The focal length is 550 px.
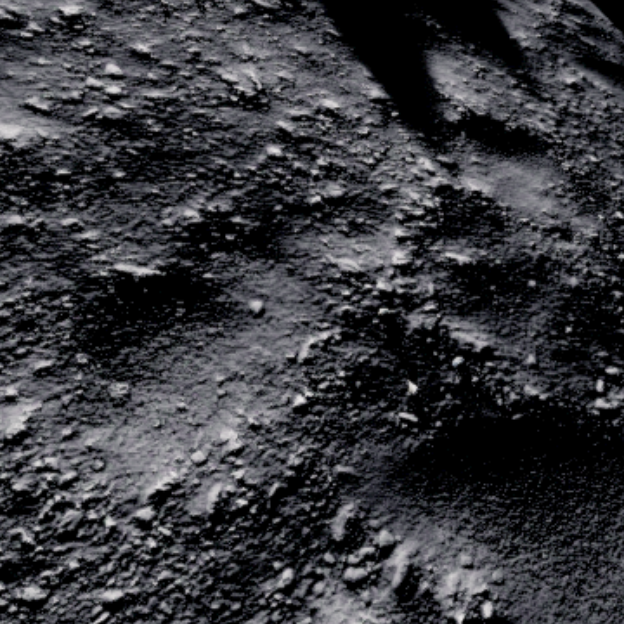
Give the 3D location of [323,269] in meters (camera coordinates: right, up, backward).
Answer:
(0.05, 0.17, -2.11)

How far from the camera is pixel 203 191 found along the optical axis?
2.13 m

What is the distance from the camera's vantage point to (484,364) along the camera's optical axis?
2117mm

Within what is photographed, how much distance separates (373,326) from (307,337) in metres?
0.27

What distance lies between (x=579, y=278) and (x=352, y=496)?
1672mm

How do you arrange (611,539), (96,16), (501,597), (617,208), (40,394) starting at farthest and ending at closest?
1. (617,208)
2. (96,16)
3. (611,539)
4. (501,597)
5. (40,394)

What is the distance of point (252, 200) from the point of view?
7.16 feet

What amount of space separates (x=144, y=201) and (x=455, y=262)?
1280mm

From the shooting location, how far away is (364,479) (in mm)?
1727

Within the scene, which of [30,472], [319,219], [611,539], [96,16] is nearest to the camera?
[30,472]

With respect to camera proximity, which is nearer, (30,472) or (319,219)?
(30,472)

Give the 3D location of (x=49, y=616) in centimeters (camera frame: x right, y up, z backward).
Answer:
(-54, -62, -135)

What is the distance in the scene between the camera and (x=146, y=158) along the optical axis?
6.98 feet

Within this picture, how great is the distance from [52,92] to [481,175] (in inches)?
79.0

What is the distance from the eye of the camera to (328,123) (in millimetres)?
2616

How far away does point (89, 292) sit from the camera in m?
1.76

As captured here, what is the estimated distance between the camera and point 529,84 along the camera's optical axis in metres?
3.66

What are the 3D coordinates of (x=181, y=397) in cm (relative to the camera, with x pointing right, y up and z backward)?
(-36, -23, -168)

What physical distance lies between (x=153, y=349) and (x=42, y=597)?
624 mm

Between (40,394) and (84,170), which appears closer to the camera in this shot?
(40,394)

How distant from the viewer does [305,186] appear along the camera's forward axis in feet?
7.63

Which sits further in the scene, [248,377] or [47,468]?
[248,377]

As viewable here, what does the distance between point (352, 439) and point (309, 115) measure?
1.58 metres
